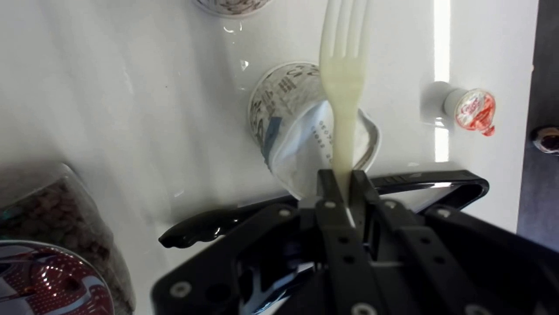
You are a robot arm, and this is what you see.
How far away does the fork at (343,83) sit from the point where this was shot, in inches? No need to be exact. Just the number. 7
Would you say the small pod at (475,109) or the cup at (284,96) is farther from the camera? small pod
How far is the spot at pixel (124,29) from where the picture was taken, in inches? No need to be exact. Just the number. 10
Let me know the depth of the spot at pixel (86,134). [inches] No need to be exact. Just the number. 11
How far is the spot at pixel (477,46) from me, looking through this camera, in inches? No need to be exact. Just the number. 11
distance from camera to the spot at pixel (91,193), in inches? No need to be exact. Just the number. 11
Check whether the spot at pixel (240,64) lies at a greater depth than the spot at pixel (529,177). Reply YES or NO. NO.
